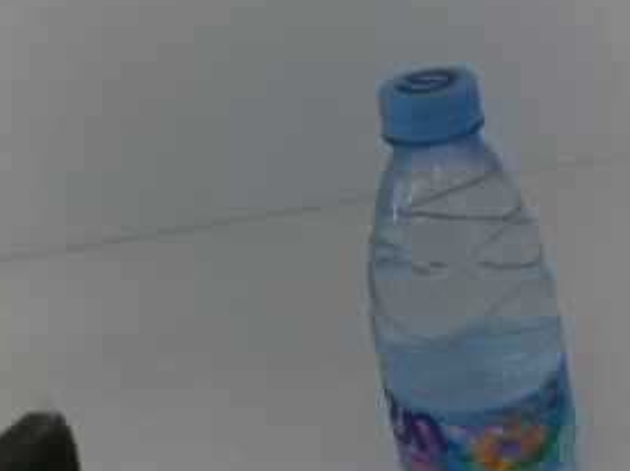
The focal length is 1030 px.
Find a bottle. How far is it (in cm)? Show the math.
Position in the image: (462, 296)
Opposite edges: (372, 321), (551, 286)
Apparent size = √((551 - 372)² + (321 - 286)²) = 182 px
Actual size ≈ 6.1 cm
Distance = focal length · actual size / apparent size = 1030 · 6.1 / 182 = 34.5 cm
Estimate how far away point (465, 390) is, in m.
0.340
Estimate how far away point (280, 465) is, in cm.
43.0
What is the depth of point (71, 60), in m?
0.629
